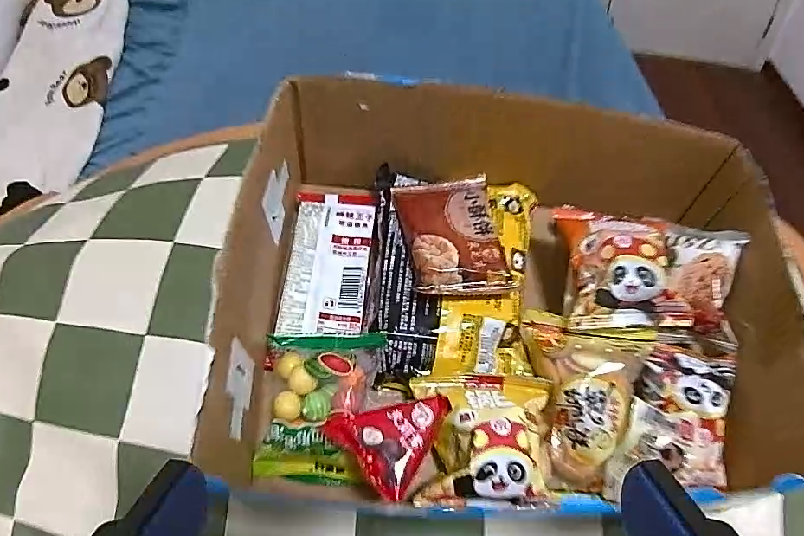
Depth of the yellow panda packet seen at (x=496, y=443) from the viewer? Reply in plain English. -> The camera is separated from the yellow panda packet seen at (x=496, y=443) by 28.8 cm.
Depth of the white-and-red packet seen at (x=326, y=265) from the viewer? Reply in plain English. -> The camera is separated from the white-and-red packet seen at (x=326, y=265) by 36.8 cm.
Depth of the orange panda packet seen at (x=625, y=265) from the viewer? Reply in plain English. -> The camera is separated from the orange panda packet seen at (x=625, y=265) by 31.4 cm.
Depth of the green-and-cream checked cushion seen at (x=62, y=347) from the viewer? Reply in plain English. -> The camera is separated from the green-and-cream checked cushion seen at (x=62, y=347) by 32.6 cm.
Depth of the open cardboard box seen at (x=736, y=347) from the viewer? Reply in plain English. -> The camera is separated from the open cardboard box seen at (x=736, y=347) by 32.7 cm.
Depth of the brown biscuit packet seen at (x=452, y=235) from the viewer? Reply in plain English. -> The camera is separated from the brown biscuit packet seen at (x=452, y=235) by 33.9 cm.
